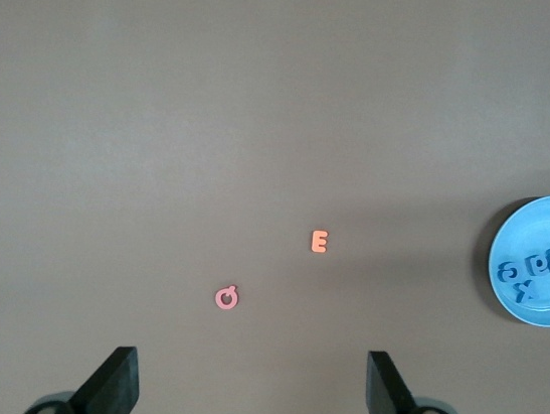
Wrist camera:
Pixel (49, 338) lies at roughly 59.5 cm from the camera.
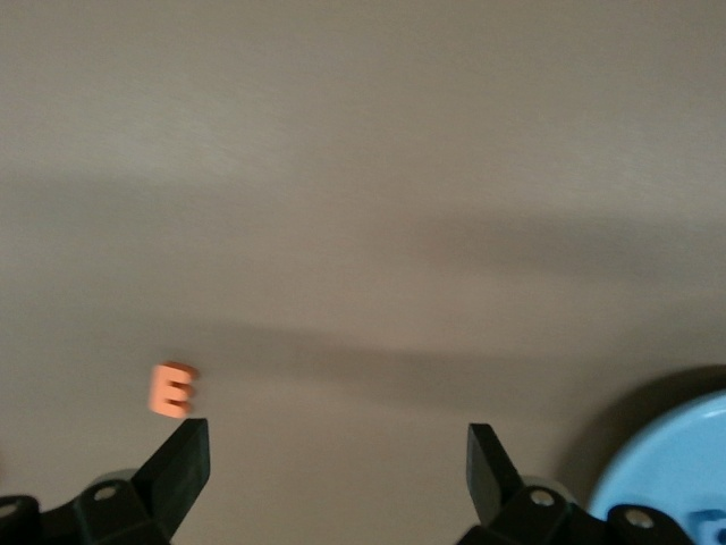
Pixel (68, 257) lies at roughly 25.6 cm from the camera.
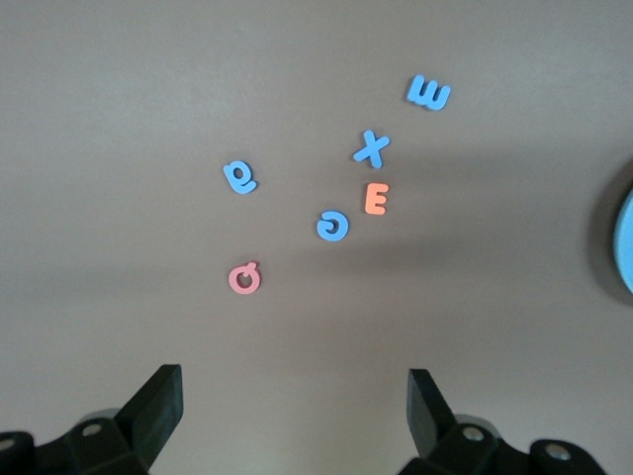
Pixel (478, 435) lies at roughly 10.3 cm from the camera.
